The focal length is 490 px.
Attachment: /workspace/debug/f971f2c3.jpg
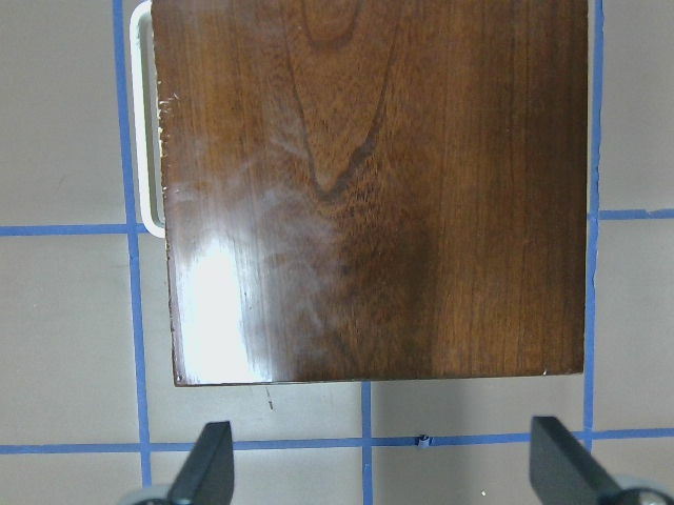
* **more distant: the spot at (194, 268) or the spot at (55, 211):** The spot at (55, 211).
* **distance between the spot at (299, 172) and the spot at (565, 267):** 7 inches.
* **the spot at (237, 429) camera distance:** 21 inches.
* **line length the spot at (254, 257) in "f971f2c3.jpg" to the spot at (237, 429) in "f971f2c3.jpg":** 12 inches.
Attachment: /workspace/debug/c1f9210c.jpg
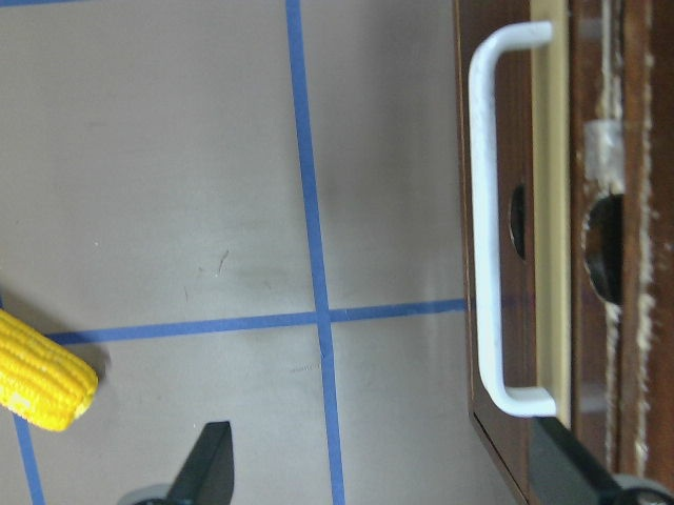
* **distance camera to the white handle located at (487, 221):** 8 inches.
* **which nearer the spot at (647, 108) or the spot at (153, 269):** The spot at (647, 108).
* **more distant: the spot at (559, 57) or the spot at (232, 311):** The spot at (232, 311).
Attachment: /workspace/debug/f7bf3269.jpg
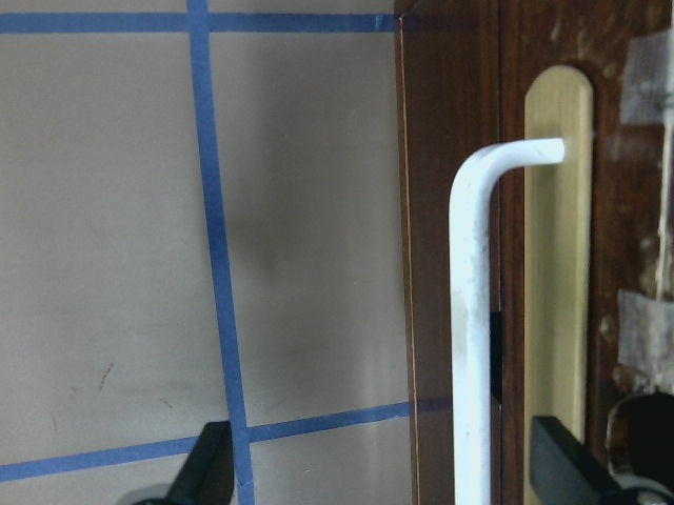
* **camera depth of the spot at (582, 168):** 5 inches.
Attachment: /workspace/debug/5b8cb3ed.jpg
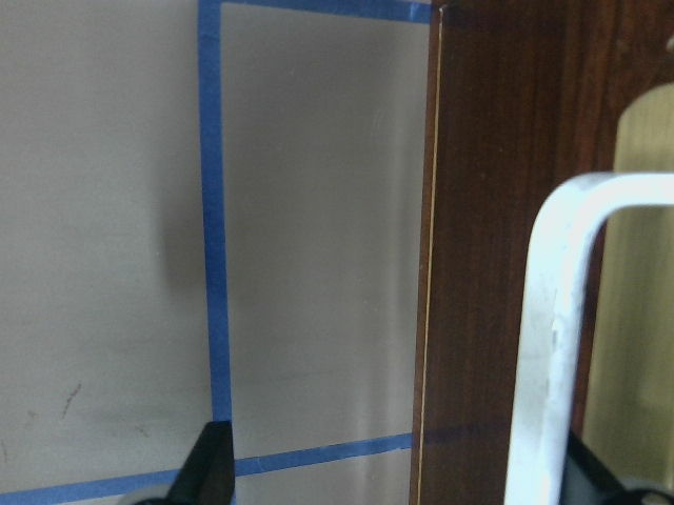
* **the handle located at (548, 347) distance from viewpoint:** 5 inches.
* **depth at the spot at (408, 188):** 10 inches.
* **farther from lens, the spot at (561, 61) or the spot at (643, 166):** The spot at (561, 61).
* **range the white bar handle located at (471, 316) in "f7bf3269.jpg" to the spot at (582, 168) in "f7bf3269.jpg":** 2 inches.
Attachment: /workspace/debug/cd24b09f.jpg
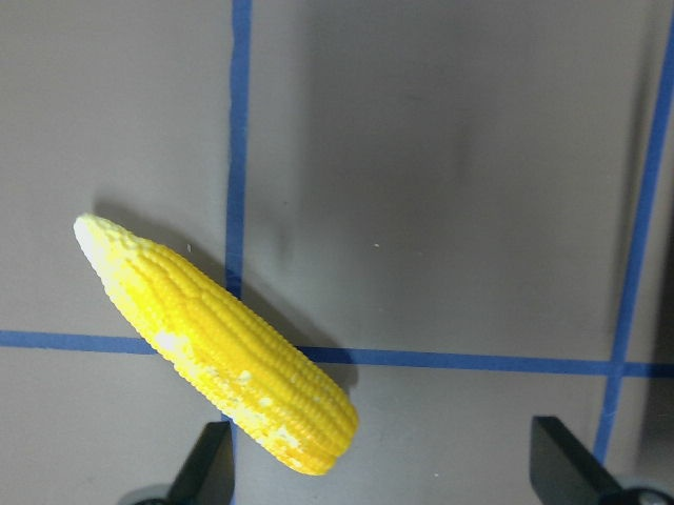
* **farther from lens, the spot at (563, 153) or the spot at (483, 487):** The spot at (483, 487).
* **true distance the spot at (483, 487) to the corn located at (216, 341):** 8 inches.
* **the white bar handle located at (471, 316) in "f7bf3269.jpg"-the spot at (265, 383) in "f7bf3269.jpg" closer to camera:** The white bar handle located at (471, 316) in "f7bf3269.jpg".
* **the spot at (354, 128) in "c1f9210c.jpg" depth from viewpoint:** 14 inches.
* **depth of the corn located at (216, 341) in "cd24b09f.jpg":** 10 inches.
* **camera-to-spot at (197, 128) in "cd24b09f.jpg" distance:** 11 inches.
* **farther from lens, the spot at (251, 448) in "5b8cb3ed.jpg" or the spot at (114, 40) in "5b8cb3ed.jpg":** The spot at (251, 448) in "5b8cb3ed.jpg".
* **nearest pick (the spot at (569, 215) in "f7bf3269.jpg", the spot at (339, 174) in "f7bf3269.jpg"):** The spot at (569, 215) in "f7bf3269.jpg".
